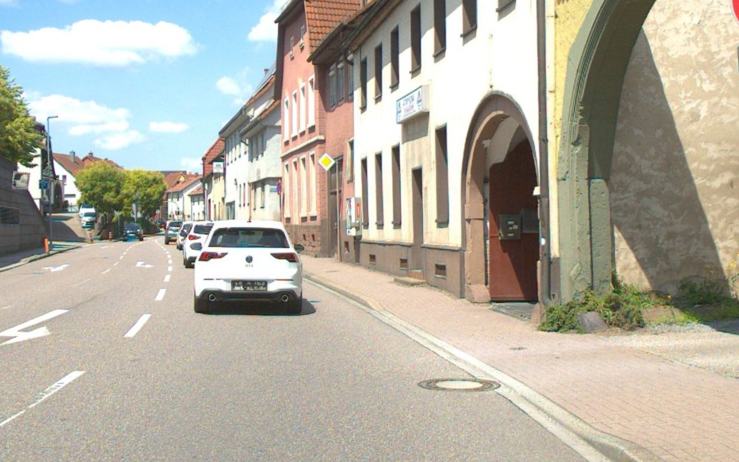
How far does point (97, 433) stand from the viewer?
716 cm

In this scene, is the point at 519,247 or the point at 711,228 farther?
the point at 519,247

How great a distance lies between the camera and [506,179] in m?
17.9

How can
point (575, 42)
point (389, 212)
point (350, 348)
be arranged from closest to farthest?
point (350, 348)
point (575, 42)
point (389, 212)

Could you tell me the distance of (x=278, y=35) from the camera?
145 feet

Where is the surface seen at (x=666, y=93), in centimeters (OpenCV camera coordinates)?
(396, -175, 1374)

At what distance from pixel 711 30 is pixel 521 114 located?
2.80 metres

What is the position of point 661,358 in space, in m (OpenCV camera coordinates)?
(2.93, 1.22, 10.39)

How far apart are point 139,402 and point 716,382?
191 inches

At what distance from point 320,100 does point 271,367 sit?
2695 cm

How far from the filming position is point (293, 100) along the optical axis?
1675 inches

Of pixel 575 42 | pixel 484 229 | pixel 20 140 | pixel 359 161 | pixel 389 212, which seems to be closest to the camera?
pixel 575 42

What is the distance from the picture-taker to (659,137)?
13.7 m

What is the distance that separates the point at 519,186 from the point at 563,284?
463 cm

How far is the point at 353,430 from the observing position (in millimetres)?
7392

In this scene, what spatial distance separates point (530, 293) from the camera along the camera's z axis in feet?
58.9

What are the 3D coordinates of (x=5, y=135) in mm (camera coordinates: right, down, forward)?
(-18703, -4673, 52401)

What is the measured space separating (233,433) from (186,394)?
5.37 feet

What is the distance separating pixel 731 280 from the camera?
549 inches

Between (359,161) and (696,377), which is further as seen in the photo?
(359,161)

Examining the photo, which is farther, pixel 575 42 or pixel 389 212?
pixel 389 212

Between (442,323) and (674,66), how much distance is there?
463 cm

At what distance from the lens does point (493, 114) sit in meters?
16.5
